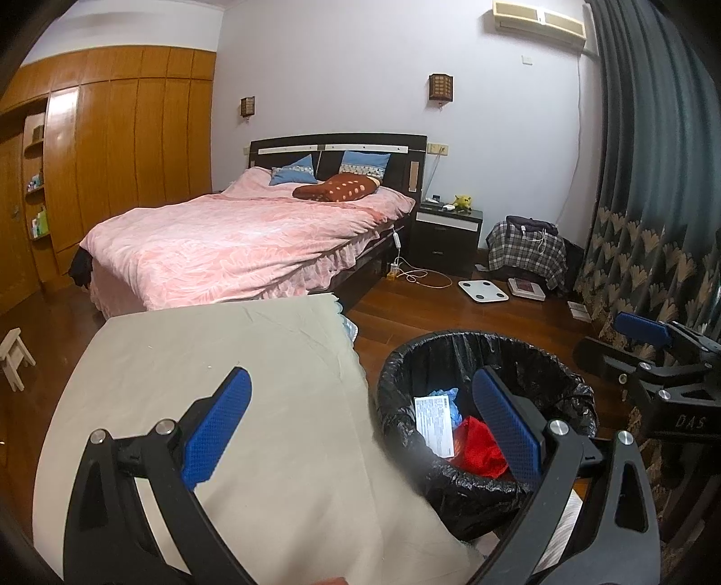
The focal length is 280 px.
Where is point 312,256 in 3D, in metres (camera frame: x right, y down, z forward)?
(-0.195, -0.156, 1.073)

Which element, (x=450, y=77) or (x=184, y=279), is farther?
(x=450, y=77)

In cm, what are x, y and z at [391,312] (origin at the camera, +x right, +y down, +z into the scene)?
(16.0, 9.2, 152.0)

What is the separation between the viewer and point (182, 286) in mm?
638

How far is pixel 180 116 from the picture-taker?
2318mm

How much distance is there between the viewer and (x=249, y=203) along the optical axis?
5.276ft

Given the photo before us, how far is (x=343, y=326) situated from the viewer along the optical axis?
0.531 metres

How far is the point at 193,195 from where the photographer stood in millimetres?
2974

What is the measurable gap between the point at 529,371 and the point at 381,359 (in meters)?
0.795

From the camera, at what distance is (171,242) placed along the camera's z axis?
0.754 metres

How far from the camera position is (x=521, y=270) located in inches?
73.56

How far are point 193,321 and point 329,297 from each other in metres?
0.304

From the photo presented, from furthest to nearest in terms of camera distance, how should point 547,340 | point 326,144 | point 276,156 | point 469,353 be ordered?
point 276,156 → point 326,144 → point 547,340 → point 469,353

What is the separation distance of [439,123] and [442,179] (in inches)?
19.60

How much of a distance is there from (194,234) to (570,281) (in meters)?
2.415

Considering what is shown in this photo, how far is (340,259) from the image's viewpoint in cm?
131.5

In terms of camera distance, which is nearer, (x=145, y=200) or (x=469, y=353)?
(x=469, y=353)

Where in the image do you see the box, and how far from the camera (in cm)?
(435,425), 37.7 cm
